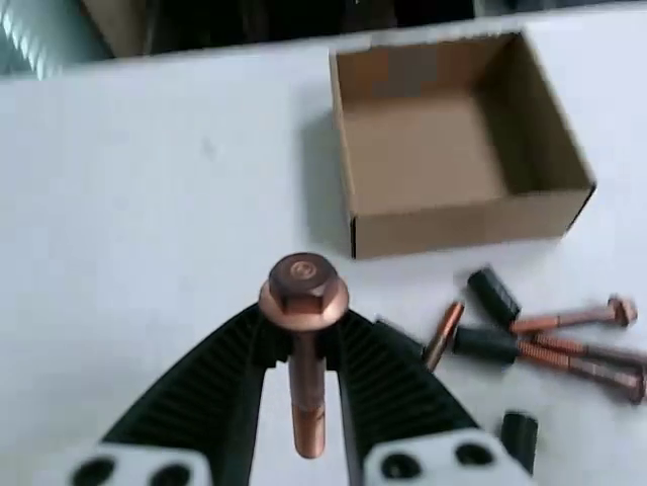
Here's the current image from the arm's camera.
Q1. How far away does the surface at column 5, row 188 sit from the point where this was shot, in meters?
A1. 0.380 m

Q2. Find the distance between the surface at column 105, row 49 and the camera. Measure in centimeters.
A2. 99.1 cm

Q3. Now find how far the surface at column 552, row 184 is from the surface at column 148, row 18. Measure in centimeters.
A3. 120.2 cm

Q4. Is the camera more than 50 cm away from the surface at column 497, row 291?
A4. No

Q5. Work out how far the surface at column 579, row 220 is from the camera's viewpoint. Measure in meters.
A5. 0.324 m

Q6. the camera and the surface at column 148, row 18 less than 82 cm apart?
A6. No

